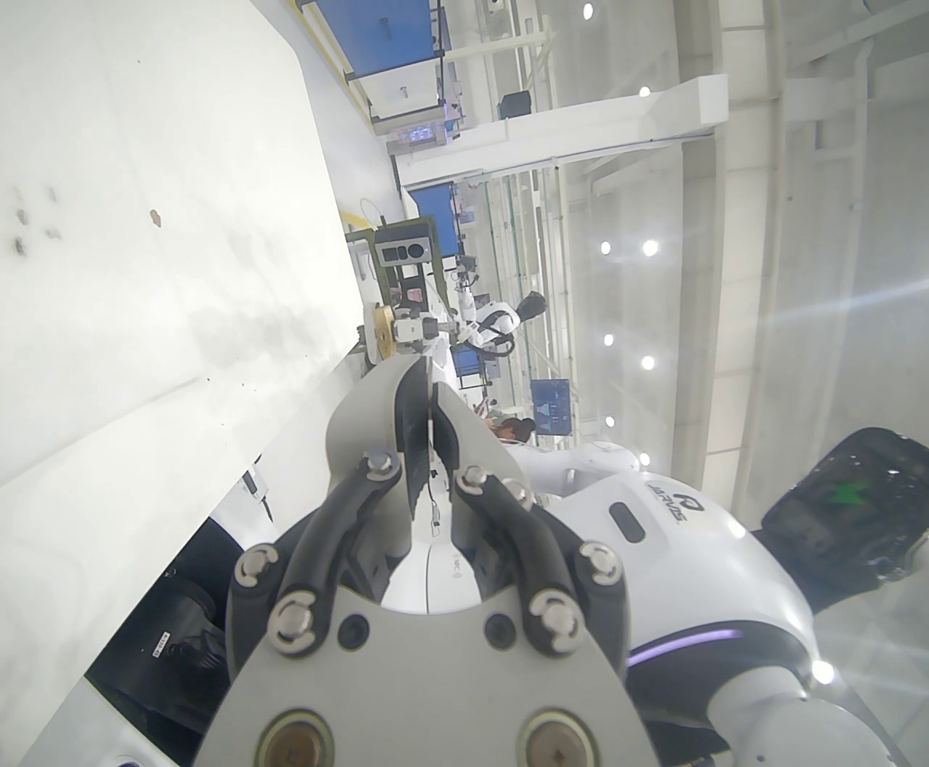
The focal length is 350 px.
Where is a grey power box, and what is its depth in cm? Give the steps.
Position in the image: (401, 246)
Opposite edges: (375, 247), (431, 241)
Size in the image = √((431 − 375)² + (247 − 241)²) = 56 px
Actual size ≈ 6.1 cm
Depth = focal length × actual size / size in the image = 350 × 6.1 / 56 = 38.1 cm
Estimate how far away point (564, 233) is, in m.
4.993
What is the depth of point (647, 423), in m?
4.771
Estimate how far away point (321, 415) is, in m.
1.879
